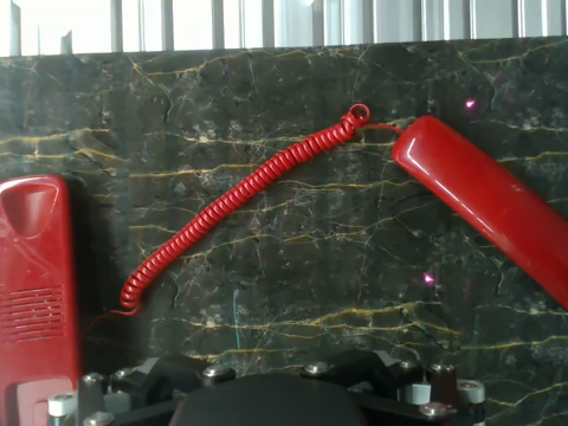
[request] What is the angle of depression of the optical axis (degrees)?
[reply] 88
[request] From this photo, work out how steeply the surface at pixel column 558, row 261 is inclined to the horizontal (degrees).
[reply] 9
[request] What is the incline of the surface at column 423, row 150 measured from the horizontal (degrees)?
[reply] 14
